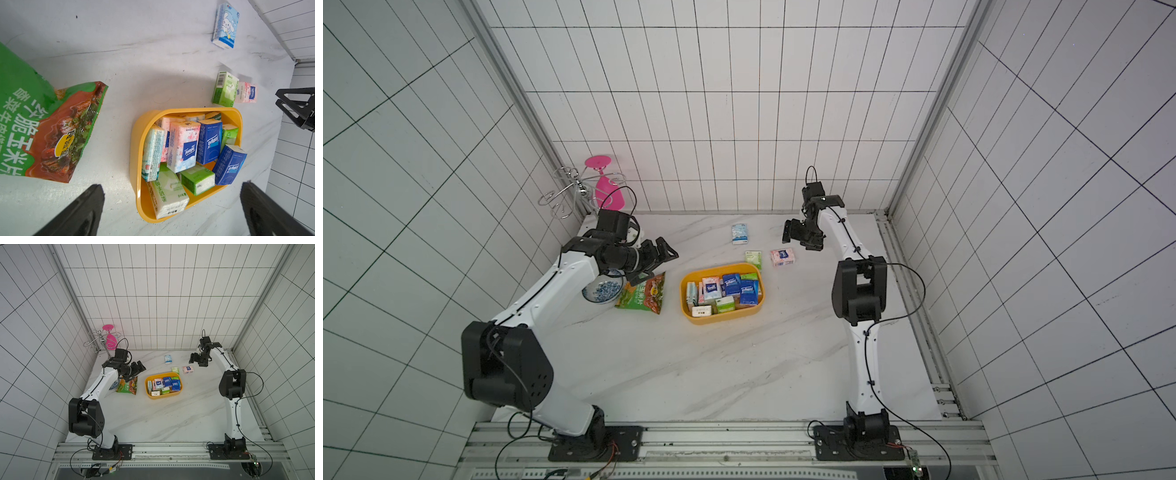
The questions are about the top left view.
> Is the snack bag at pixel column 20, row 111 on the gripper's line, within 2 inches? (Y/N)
N
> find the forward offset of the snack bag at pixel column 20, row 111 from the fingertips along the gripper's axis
approx. 4.3 centimetres
